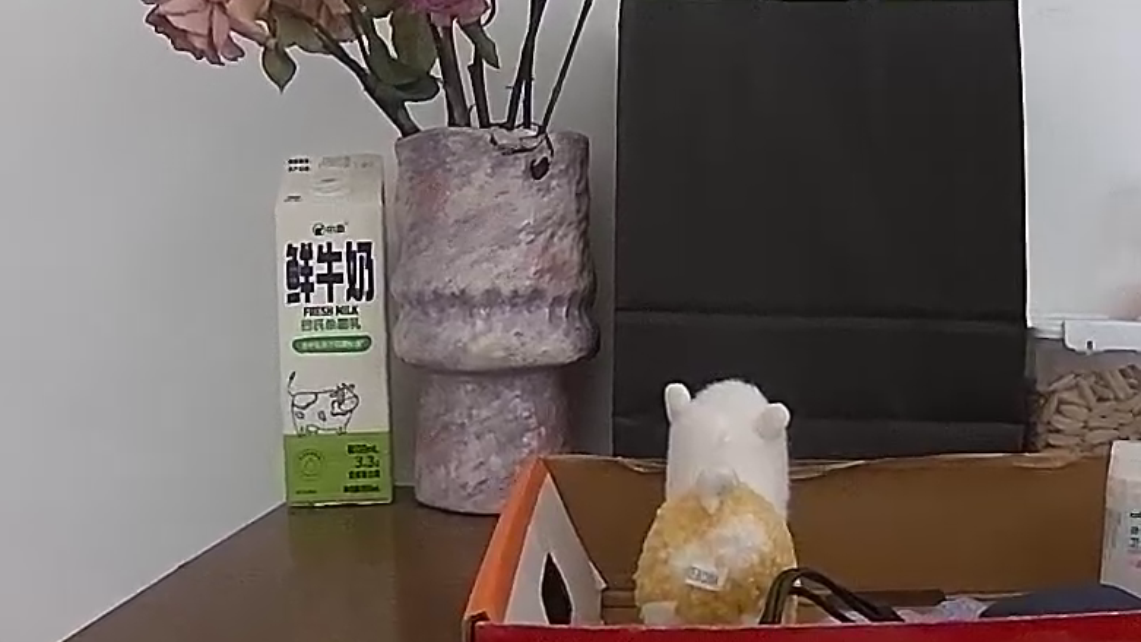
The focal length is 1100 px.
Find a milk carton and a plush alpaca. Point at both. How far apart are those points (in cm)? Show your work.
Milk carton: at (333, 202), depth ~ 68.6 cm
Plush alpaca: at (715, 553), depth ~ 35.2 cm
Gap in the image plane ~ 27.4 cm
Depth gap = 68.6 - 35.2 = 33.4 cm
Total distance = sqrt(gap in the image plane**2 + depth gap**2) = sqrt(27.4**2 + 33.4**2) = 43.2 cm
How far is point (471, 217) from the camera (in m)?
0.645
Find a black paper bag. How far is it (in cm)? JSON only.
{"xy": [820, 170], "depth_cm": 62.8}
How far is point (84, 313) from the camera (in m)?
0.818
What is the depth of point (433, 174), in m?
0.649
